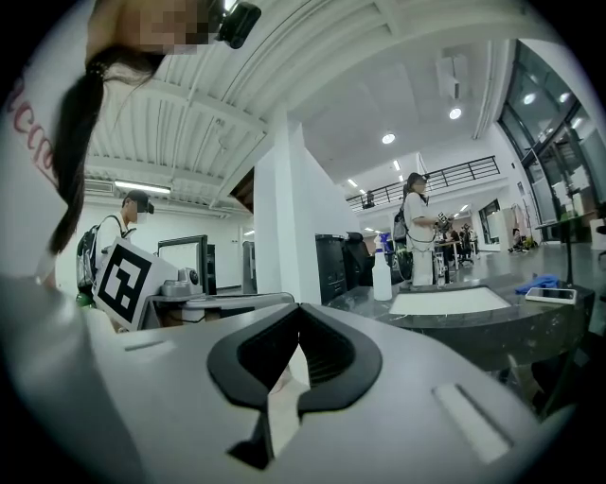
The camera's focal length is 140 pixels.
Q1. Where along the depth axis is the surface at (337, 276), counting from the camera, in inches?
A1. I'd estimate 60.2 inches.

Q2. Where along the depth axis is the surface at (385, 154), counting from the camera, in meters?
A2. Around 5.095 meters.

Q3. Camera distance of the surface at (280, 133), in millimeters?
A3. I'd say 1218 millimeters.

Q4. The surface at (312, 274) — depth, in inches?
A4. The surface at (312, 274) sits about 42.0 inches away.

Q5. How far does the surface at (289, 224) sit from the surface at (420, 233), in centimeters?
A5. Roughly 123.5 centimeters.

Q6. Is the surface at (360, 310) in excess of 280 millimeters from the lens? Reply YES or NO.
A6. YES

